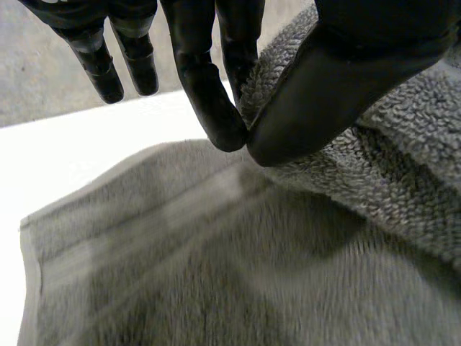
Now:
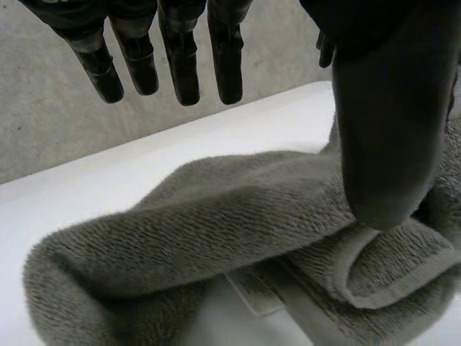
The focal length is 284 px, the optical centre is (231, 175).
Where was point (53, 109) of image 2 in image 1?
[60, 52]
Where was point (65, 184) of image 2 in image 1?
[65, 132]
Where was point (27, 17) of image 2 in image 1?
out of view
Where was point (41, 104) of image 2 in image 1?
[47, 45]
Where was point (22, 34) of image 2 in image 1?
out of view
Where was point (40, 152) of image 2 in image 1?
[45, 98]
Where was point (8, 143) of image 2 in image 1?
[10, 84]
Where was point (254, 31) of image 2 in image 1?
out of view
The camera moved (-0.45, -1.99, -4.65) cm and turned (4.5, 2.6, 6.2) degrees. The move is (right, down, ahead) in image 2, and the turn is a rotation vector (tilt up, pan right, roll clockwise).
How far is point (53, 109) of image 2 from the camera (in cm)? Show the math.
Match in image 1: (60, 52)
Lens distortion: small
Corrected for the turn = (60, 52) rotated by (-4.5, -2.6, -6.2) degrees = (36, 94)
Parallax in x = 36 − 53 = -17 px
Pixels from centre = 36 − 231 = -195 px
Depth = (focal length × move right − pixels from centre × move ahead) ÷ parallax = (284 × (-0.45) − (-195) × (-4.65)) ÷ (-17) = (-127.8 − 906.75) ÷ (-17) = -1034.55 ÷ (-17) = 60.9 cm
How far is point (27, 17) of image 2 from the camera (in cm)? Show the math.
Match in image 1: out of view, so can't triangulate
Depth ≈ 54.8 cm
